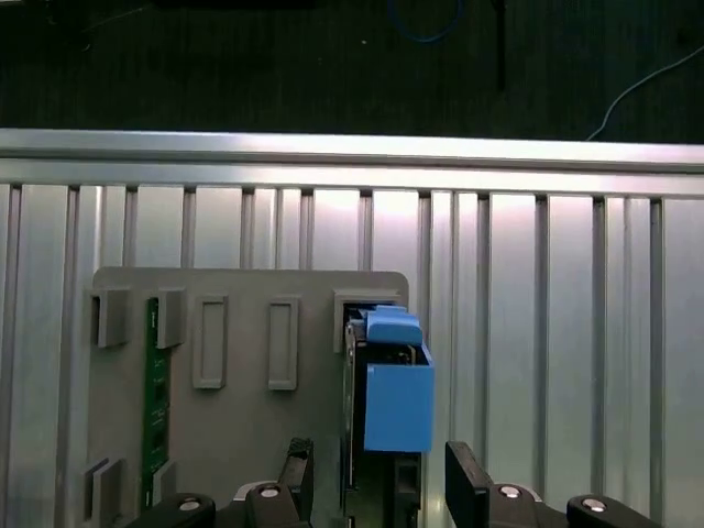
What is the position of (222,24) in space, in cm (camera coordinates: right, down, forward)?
(-33.8, -63.7, 112.2)

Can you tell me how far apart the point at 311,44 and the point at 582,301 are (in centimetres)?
106.4

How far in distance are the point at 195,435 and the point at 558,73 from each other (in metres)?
1.25

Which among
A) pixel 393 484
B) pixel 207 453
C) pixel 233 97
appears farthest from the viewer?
pixel 233 97

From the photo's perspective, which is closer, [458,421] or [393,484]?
[393,484]

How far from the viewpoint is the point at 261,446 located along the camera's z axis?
0.920 feet

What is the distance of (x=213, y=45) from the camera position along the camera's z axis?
1.12 m

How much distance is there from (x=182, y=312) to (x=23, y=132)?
0.17 meters

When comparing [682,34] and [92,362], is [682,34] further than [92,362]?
Yes

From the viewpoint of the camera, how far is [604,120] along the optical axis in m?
1.15

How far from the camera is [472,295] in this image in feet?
0.96

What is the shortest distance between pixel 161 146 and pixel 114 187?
0.136 feet

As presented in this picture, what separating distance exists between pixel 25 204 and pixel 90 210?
0.145ft

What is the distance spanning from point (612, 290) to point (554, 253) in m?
0.05

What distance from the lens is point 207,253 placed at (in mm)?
290

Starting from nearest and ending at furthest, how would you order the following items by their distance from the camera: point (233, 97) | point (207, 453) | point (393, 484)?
point (393, 484)
point (207, 453)
point (233, 97)

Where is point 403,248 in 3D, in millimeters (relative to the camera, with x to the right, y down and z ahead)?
(34, -14, 293)

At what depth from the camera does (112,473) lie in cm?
26.8

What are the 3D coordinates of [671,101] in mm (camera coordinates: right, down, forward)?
(857, -450, 1155)

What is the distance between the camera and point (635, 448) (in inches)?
11.40

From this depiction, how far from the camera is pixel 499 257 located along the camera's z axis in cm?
29.4

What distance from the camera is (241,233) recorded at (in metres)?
0.29

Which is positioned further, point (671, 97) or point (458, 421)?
point (671, 97)
